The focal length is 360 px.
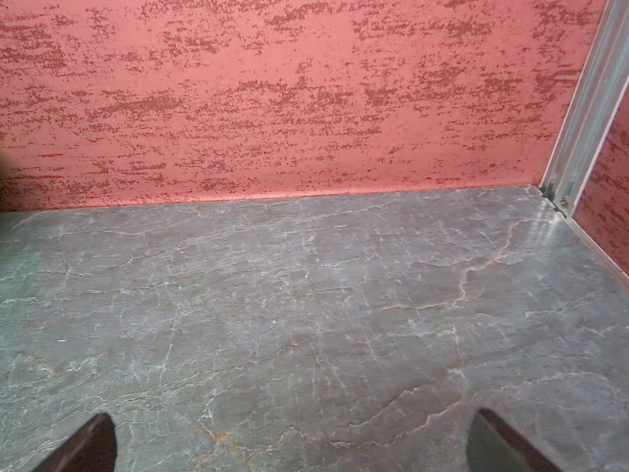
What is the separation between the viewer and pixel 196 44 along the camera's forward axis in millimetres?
397

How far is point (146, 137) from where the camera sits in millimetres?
459

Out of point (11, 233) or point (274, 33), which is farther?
point (11, 233)

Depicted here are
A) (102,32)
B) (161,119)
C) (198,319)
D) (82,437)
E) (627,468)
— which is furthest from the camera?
(161,119)

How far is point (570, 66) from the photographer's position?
1.442ft

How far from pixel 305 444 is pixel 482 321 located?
182 mm

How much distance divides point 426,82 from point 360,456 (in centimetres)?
37.3

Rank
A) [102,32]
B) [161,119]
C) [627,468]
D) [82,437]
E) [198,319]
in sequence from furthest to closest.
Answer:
[161,119], [102,32], [198,319], [627,468], [82,437]

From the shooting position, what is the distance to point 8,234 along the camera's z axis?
44.4 cm

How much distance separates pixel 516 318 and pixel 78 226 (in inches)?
19.88

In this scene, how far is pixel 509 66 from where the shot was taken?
43.4cm

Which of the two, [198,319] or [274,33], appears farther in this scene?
[274,33]

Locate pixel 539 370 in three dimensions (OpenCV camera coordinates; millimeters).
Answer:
(169, 96, 296)

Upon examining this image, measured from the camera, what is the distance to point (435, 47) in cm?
41.6

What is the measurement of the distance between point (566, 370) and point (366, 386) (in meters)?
0.151

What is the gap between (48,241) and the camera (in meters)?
0.431

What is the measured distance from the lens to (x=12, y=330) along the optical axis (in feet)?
1.085

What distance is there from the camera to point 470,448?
0.325 ft

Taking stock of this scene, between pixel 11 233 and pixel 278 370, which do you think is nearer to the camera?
pixel 278 370

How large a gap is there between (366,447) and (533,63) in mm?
425

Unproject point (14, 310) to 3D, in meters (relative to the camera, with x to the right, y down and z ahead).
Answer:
(-0.305, 0.071, 0.348)

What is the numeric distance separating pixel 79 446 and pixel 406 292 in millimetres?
312

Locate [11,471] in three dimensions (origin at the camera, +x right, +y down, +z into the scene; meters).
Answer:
(-0.210, 0.152, 0.239)
